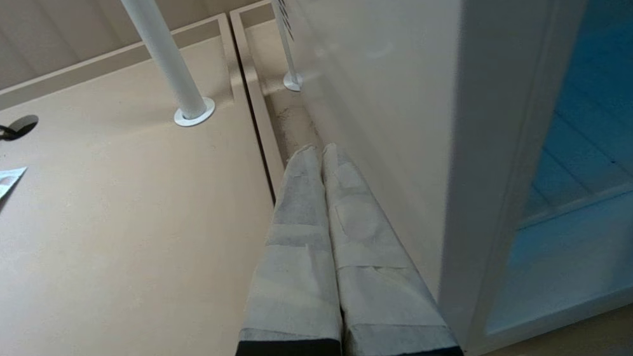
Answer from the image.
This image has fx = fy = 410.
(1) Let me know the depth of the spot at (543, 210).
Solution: It's 12.0 inches away.
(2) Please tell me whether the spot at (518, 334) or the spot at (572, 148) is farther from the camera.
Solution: The spot at (572, 148), I'd say.
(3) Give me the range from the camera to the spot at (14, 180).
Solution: Depth: 21.2 inches.
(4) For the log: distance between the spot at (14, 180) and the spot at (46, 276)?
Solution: Approximately 8.1 inches.
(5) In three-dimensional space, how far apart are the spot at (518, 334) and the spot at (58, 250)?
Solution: Around 17.7 inches, point to point.
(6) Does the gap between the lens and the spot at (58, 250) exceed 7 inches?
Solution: Yes
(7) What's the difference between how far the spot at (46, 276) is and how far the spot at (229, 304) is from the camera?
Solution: Depth difference is 2.4 inches.
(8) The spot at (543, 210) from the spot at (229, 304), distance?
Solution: roughly 10.1 inches
